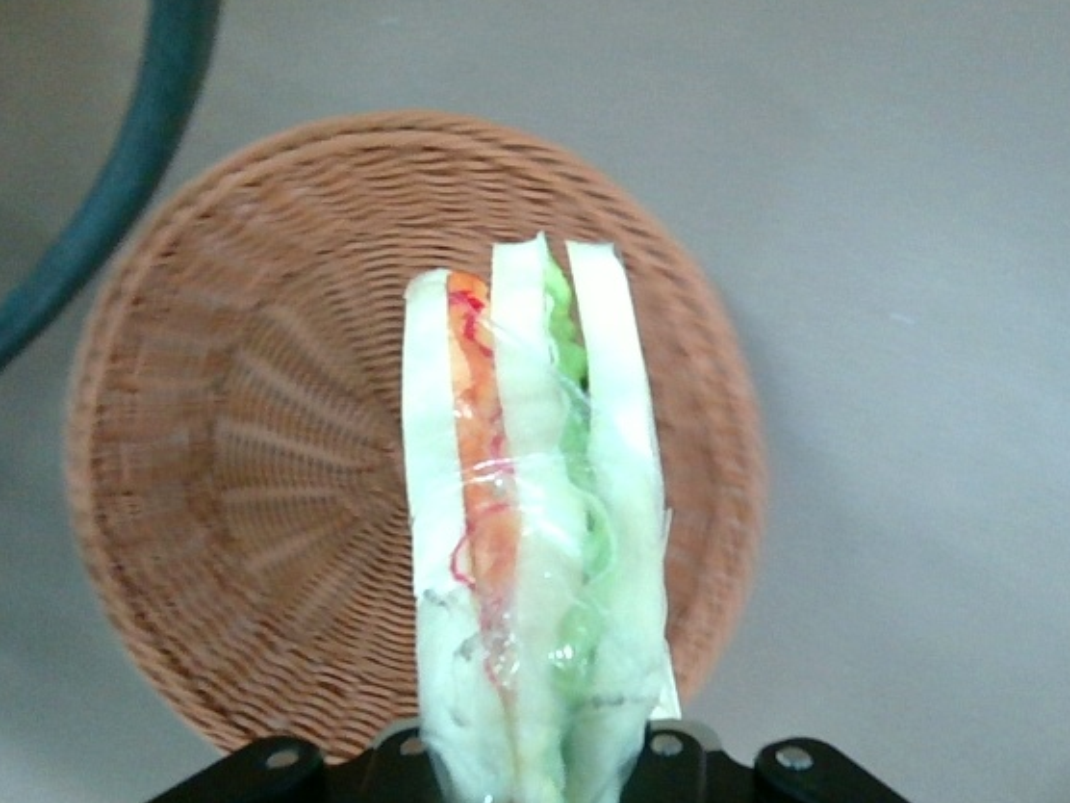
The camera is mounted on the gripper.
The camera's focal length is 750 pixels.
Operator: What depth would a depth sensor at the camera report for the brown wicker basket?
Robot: 0.353 m
